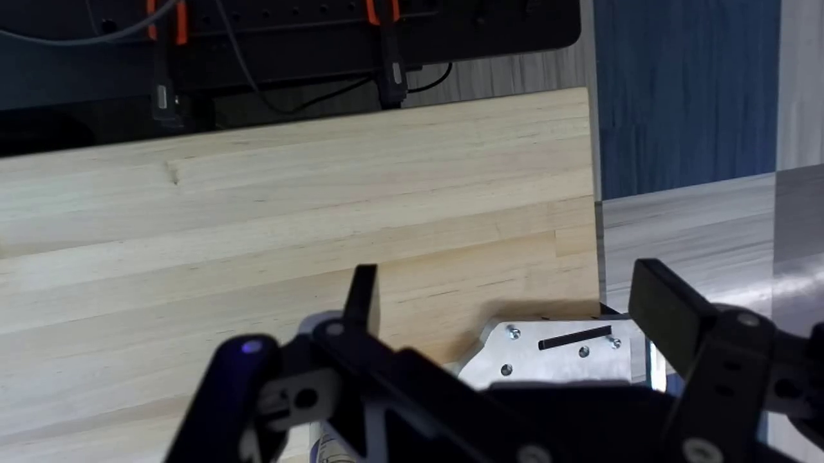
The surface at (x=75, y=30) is 0 cm above the table.
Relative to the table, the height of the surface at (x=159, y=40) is 2 cm.
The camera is 49 cm above the table.
